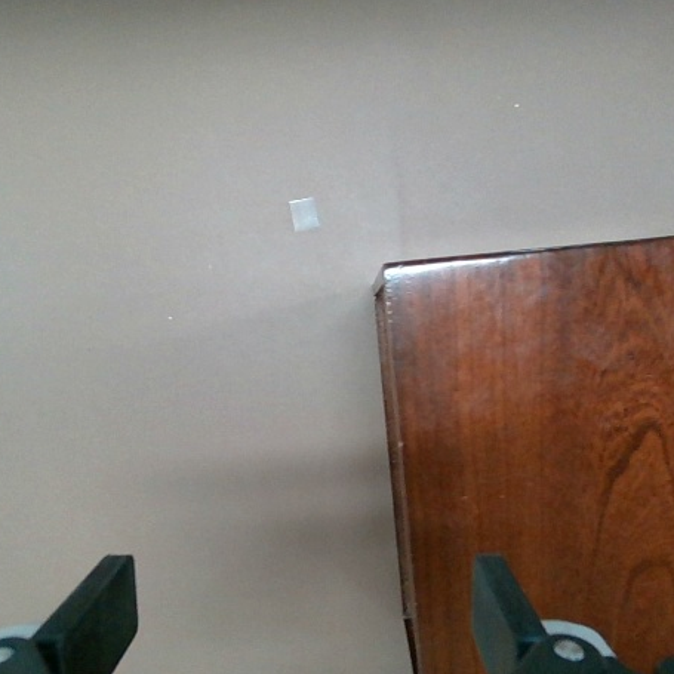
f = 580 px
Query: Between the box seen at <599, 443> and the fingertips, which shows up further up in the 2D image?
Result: the box seen at <599, 443>
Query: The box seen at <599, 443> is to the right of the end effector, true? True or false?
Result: true
